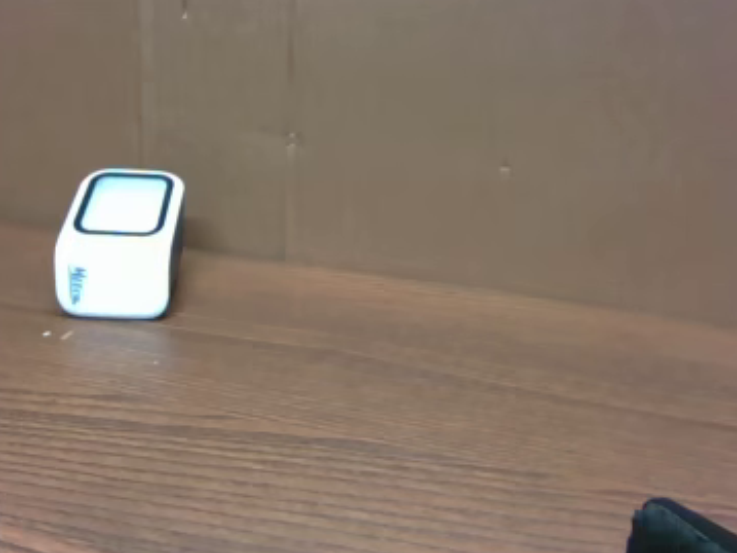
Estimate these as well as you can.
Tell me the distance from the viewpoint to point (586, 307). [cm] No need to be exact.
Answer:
It's about 62 cm away.
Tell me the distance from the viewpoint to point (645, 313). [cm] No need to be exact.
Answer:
It's about 62 cm away.
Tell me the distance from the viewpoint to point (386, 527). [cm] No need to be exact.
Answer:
It's about 35 cm away.
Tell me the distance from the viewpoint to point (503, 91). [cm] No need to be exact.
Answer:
It's about 56 cm away.
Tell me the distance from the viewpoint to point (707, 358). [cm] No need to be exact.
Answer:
It's about 55 cm away.
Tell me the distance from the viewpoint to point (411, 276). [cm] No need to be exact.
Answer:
It's about 64 cm away.
